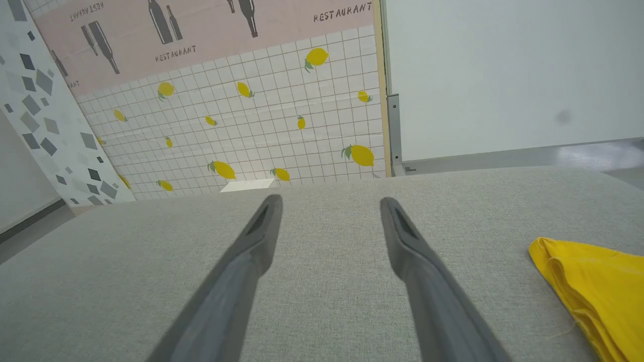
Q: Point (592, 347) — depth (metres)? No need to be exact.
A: 0.15 m.
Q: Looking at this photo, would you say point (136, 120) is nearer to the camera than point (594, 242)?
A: No.
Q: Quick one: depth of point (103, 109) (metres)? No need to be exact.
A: 1.02 m.
